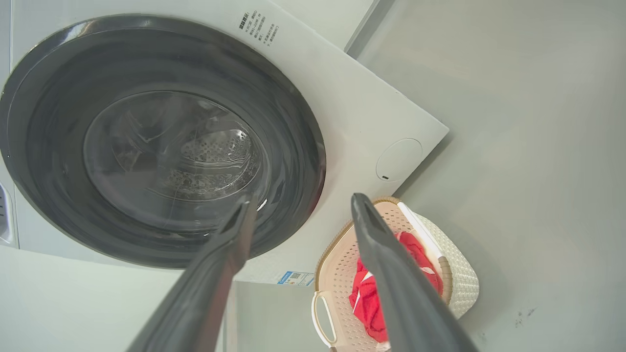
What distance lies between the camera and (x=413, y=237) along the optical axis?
510mm

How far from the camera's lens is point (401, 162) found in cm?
52.9

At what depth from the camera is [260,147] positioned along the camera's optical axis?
0.445 metres

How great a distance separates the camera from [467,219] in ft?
1.554

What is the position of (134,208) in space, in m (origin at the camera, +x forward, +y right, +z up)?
(0.477, -0.358, -0.025)

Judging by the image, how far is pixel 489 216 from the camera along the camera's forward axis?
44.2 cm

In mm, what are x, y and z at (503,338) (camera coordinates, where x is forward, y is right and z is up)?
(369, 300, -226)

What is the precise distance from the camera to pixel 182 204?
518mm

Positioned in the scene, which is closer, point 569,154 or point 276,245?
point 569,154

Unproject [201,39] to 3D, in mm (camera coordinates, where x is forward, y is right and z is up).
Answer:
(301, -142, 198)

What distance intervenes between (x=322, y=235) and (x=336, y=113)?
304 mm

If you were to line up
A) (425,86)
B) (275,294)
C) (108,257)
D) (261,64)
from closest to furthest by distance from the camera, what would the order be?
(261,64)
(108,257)
(425,86)
(275,294)

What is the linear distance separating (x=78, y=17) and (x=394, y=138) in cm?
51.0

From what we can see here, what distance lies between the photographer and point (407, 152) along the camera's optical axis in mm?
517

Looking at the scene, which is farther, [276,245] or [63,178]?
[276,245]

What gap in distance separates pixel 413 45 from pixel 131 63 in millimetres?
794

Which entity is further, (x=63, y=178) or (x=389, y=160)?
(x=389, y=160)

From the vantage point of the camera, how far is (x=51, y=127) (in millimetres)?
319

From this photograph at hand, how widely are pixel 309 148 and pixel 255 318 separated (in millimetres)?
976

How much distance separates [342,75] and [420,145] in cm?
23.8

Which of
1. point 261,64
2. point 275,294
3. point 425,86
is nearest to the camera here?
point 261,64

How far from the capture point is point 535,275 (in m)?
0.358

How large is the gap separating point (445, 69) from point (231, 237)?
752 mm
